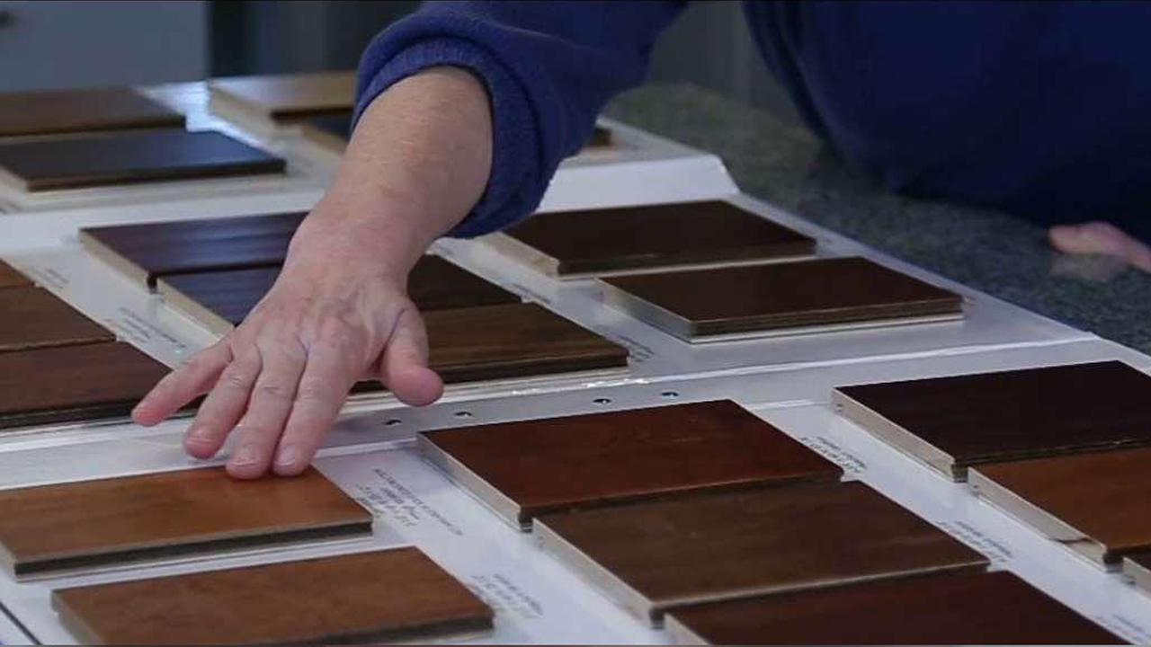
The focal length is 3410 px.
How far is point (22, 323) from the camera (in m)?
1.81
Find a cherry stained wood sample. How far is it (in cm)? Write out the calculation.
Position in the image: (895, 616)
Edge pixels: (666, 623), (1115, 637)
Apparent span = sqrt((1115 - 666)**2 + (637 - 623)**2) = 449 px
Real span ~ 18.5 cm
Distance = focal length * real span / apparent span = 3410 * 18.5 / 449 = 140.5 cm
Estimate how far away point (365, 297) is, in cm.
166.3
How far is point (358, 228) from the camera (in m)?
1.70
